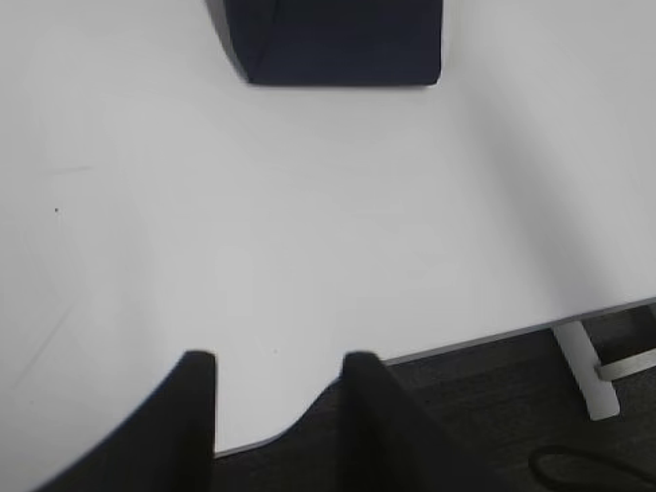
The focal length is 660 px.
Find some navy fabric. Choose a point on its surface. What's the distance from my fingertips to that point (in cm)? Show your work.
Where the fingertips would meet: pixel (282, 412), depth ≈ 12.0 cm
Navy fabric: pixel (307, 22), depth ≈ 39.9 cm
Forward = object depth - fingertip depth = 39.9 - 12.0 = 27.9 cm
Right of the fingertips ≈ 2.0 cm
Down from the fingertips ≈ -16.2 cm
Distance = sqrt(forward^2 + right^2 + down^2) = sqrt(27.9^2 + 2.0^2 + (-16.2)^2) = 32.3 cm
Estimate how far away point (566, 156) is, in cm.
44.9
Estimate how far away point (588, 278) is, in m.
0.40
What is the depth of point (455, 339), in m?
0.37
